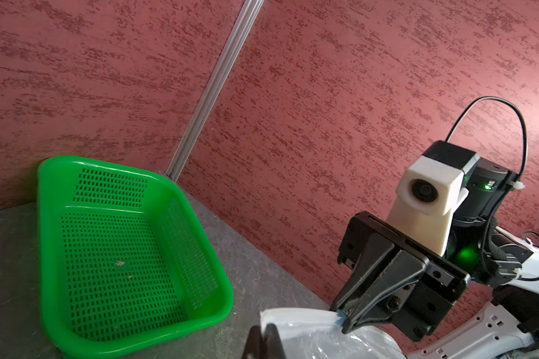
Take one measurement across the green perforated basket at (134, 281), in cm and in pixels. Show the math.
Real span ≈ 27.6 cm
Edge pixels: (40, 272), (198, 220)
Apparent span = √((198 - 40)² + (272 - 220)²) = 166 px
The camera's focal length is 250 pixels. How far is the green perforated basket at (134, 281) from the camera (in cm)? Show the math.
Distance from the camera = focal length · real span / apparent span = 250 · 27.6 / 166 = 41.6 cm
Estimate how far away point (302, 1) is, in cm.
67.7
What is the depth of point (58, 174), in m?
0.447
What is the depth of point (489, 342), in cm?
41.6
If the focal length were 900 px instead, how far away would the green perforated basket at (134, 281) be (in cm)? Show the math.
Distance from the camera = focal length · real span / apparent span = 900 · 27.6 / 166 = 149.6 cm
